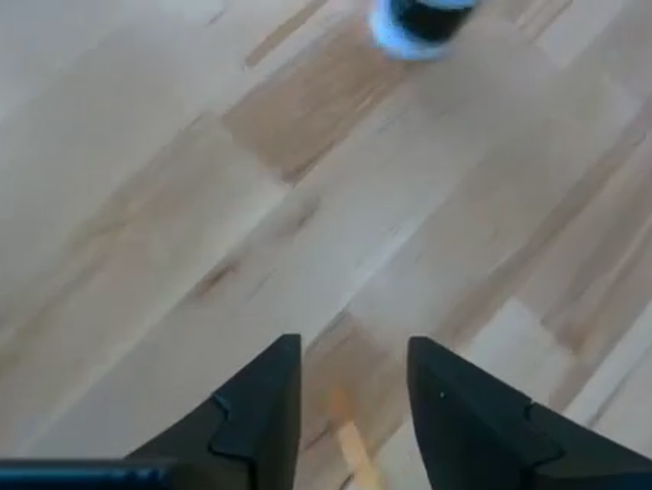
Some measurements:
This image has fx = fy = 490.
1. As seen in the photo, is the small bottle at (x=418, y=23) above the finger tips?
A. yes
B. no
A
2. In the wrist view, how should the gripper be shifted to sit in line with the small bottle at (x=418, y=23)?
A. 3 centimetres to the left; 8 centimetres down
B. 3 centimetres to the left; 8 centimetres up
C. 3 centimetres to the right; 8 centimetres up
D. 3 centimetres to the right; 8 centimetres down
C
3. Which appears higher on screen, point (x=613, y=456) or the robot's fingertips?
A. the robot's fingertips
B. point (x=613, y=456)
A
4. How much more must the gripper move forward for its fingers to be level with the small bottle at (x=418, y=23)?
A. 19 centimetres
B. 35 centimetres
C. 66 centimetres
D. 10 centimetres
D
